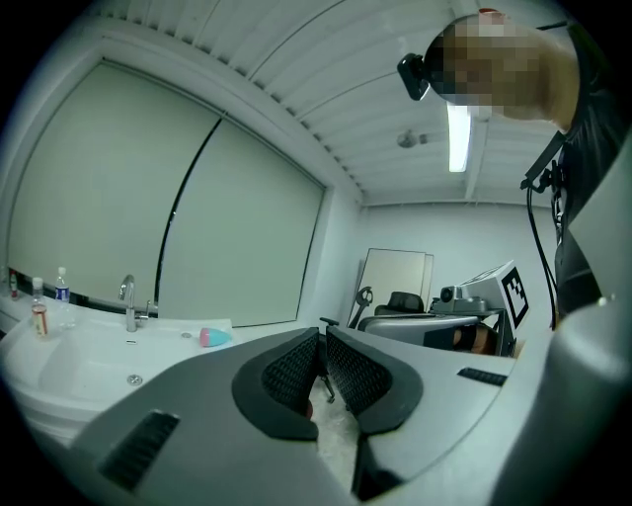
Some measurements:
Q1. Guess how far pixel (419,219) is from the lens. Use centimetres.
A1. 234.4 centimetres

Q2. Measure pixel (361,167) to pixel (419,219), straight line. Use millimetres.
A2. 1349 millimetres

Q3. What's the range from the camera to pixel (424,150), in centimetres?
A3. 148.1 centimetres

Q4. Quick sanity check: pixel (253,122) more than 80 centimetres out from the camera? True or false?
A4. true

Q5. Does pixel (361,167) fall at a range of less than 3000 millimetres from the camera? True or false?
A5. true

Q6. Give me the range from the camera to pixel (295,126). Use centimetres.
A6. 152.3 centimetres

